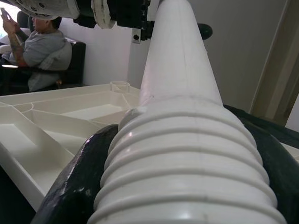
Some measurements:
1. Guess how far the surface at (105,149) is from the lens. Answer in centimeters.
It's 7.0 centimeters away.
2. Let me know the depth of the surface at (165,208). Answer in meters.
Estimated at 0.051 meters.
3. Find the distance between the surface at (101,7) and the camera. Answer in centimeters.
About 19.2 centimeters from the camera.
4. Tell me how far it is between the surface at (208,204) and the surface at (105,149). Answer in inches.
About 1.4 inches.
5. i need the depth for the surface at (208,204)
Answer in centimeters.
I'd say 5.1 centimeters.
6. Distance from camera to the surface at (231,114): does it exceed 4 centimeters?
Yes.
